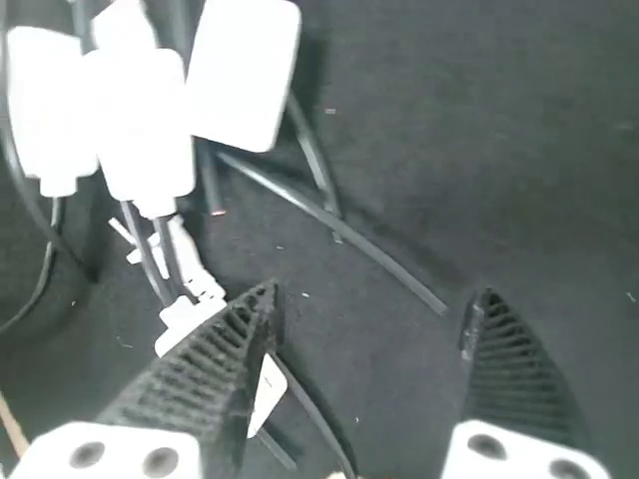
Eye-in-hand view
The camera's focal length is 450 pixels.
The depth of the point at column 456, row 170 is 6.5 in.
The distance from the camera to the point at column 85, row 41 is 6.4 in.
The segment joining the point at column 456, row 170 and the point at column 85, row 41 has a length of 5.6 in.
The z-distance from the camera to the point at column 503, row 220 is 6.6 in.
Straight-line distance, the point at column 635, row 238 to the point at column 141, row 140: 7.1 in.
